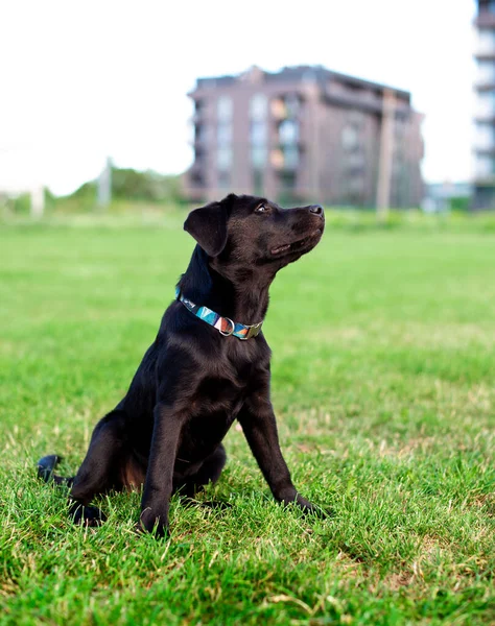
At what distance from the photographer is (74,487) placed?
120 inches

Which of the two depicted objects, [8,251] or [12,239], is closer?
[8,251]

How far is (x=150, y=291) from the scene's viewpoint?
11.6 metres

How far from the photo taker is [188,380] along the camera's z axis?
111 inches

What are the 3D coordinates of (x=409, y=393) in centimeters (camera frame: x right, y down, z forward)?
(116, 58, 530)

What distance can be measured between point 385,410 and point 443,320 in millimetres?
4348

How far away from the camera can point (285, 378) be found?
5.88 metres

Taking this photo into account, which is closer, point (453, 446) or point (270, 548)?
point (270, 548)

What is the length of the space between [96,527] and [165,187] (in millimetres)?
70513

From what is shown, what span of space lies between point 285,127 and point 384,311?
5378 cm

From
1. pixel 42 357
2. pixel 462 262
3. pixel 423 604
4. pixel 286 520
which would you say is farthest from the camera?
pixel 462 262

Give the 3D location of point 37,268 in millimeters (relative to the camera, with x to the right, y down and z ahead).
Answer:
(-4301, -907, 15125)

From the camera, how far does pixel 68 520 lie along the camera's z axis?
279cm

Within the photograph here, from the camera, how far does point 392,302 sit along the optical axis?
1062 cm

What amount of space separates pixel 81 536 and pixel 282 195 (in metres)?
59.3

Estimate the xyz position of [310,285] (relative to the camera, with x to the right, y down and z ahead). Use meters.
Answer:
(1.09, -0.48, 12.73)

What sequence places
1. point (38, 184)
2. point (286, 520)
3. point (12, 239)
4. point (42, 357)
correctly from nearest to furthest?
point (286, 520) → point (42, 357) → point (12, 239) → point (38, 184)

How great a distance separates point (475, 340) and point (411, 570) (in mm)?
5281

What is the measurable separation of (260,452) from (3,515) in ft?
3.39

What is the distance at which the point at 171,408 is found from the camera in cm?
282

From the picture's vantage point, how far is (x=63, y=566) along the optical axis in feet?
7.82

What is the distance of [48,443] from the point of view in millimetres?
4047

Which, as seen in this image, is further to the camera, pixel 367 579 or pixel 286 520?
pixel 286 520
